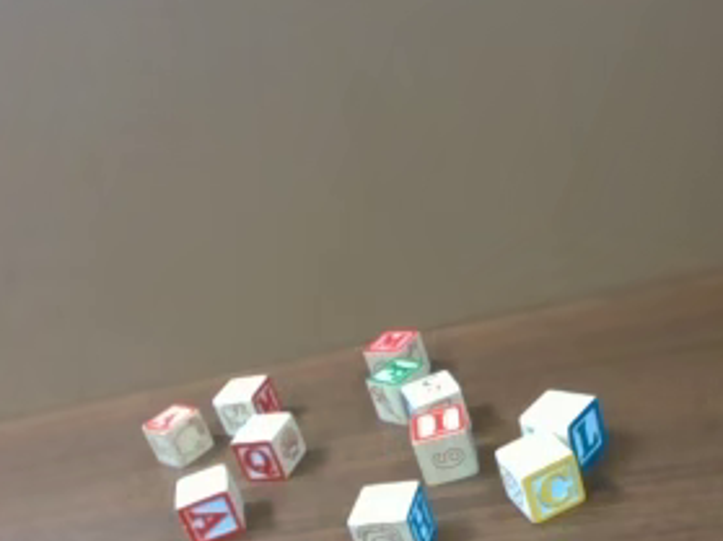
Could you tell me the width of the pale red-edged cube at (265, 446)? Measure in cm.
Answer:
I'd put it at 4cm.
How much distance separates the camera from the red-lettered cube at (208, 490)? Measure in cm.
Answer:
About 46cm from the camera.
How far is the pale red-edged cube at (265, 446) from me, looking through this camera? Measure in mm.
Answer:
Depth: 501mm.
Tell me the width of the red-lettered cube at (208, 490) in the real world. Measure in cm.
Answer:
Somewhere near 3cm.
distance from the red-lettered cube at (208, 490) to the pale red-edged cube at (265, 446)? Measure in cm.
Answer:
Approximately 5cm.
